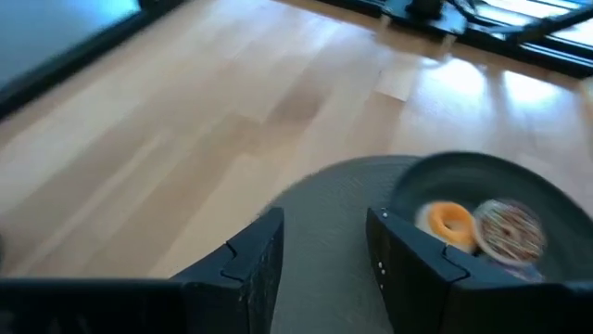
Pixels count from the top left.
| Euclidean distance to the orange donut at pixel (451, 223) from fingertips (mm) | 188 |
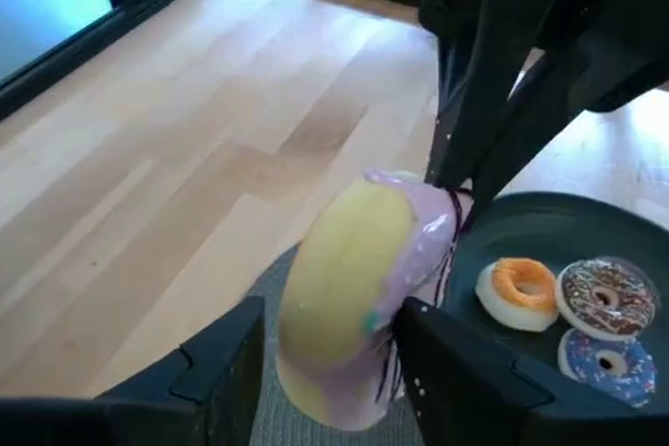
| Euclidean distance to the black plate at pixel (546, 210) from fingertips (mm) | 272 |
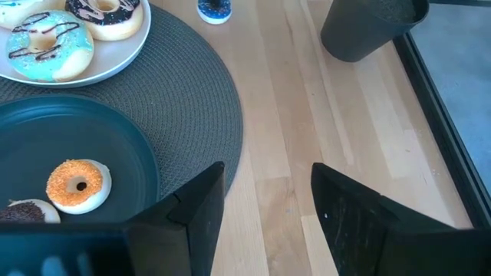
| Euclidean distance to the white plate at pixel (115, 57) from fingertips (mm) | 271 |
